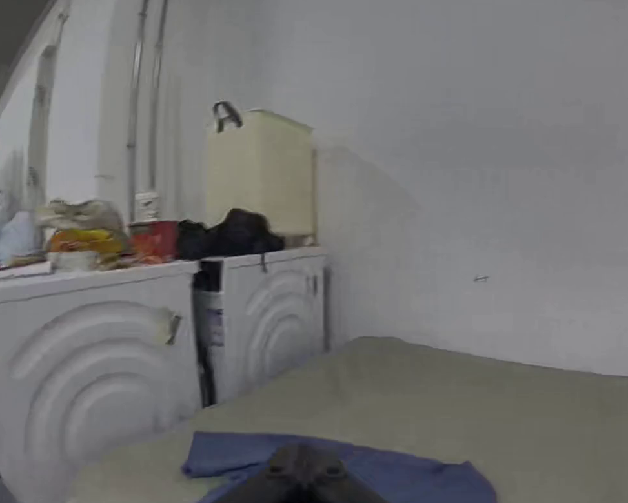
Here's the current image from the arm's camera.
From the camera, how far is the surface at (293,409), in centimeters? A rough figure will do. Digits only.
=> 78
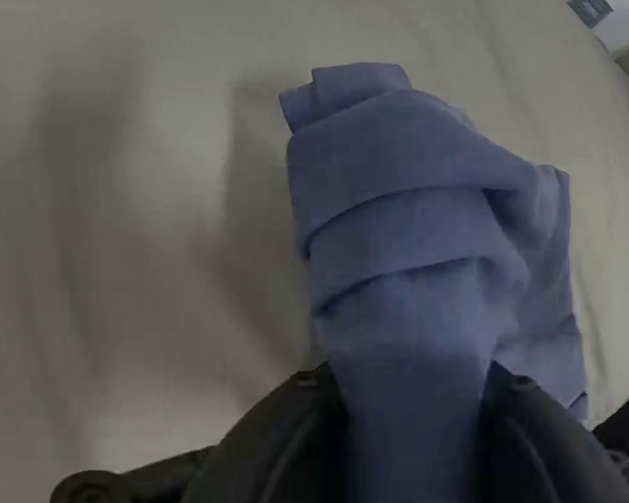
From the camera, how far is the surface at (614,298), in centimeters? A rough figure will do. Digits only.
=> 35
